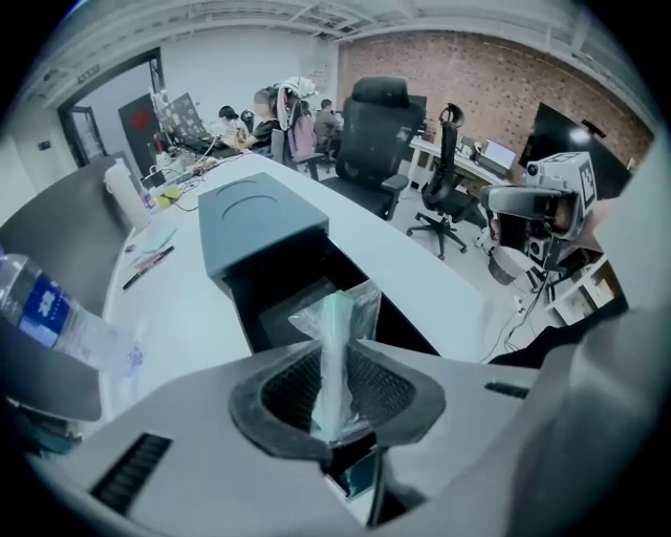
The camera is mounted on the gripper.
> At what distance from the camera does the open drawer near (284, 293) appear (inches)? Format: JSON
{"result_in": 8.4}
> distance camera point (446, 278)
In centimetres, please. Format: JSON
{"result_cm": 22.4}
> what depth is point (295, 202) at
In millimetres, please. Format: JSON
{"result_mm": 207}
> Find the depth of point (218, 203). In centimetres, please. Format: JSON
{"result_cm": 20.8}
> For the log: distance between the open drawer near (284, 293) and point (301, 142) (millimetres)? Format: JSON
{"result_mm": 1448}
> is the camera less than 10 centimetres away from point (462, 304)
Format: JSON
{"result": false}
